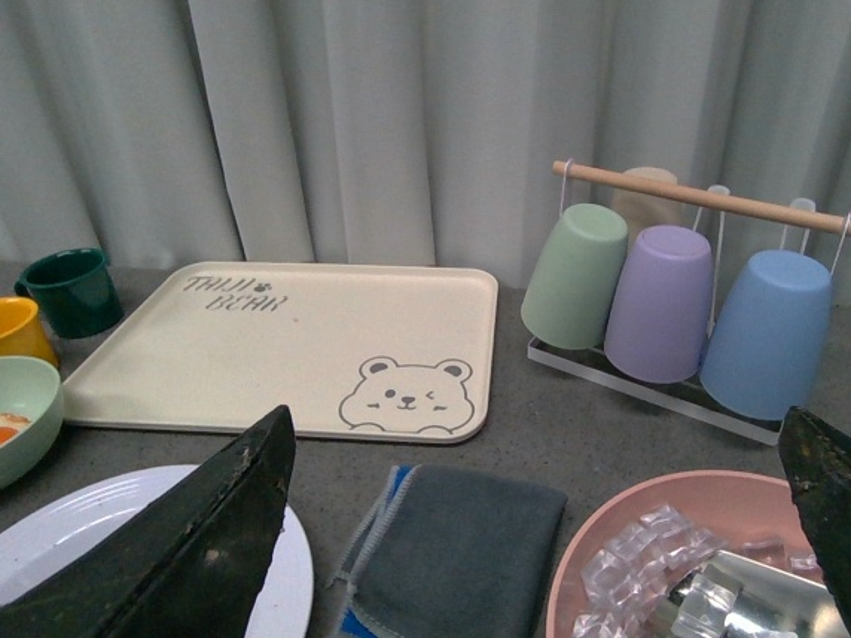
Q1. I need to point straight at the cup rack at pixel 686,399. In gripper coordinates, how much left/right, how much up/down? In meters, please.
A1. right 0.168 meters / down 0.260 meters

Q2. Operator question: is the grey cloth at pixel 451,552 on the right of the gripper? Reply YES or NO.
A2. NO

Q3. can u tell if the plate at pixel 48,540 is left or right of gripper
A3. left

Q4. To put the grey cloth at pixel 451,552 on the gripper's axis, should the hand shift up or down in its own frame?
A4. down

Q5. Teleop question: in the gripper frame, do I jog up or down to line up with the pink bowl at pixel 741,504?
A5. down

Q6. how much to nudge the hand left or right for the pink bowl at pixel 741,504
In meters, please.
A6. right 0.138 meters

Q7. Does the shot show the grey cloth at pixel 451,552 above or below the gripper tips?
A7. below

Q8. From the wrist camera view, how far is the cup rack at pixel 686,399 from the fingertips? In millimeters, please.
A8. 437 millimeters

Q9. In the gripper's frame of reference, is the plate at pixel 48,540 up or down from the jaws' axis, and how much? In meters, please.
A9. down 0.256 meters

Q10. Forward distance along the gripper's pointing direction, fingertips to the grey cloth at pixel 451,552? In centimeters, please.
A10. 16.2 centimeters

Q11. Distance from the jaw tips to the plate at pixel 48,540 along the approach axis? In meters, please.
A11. 0.166 meters

